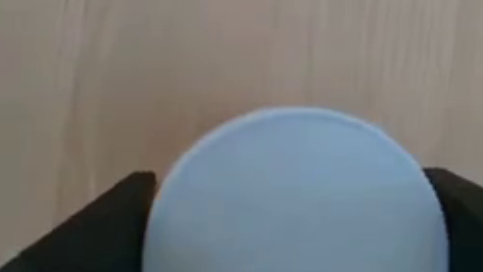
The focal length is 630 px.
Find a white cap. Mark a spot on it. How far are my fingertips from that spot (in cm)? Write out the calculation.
Where the fingertips would meet: pixel (299, 202), depth ≈ 10.9 cm
White cap: pixel (297, 247), depth ≈ 9.2 cm
Ahead = object depth − fingertip depth = 9.2 − 10.9 = -1.7 cm
Right of the fingertips ≈ -0.2 cm
Down from the fingertips ≈ 0.4 cm
Distance = √(ahead² + right² + down²) = √((-1.7)² + (-0.2)² + 0.4²) = 1.8 cm
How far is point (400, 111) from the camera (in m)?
0.16
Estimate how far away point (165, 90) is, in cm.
15.7
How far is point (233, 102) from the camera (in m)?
0.16
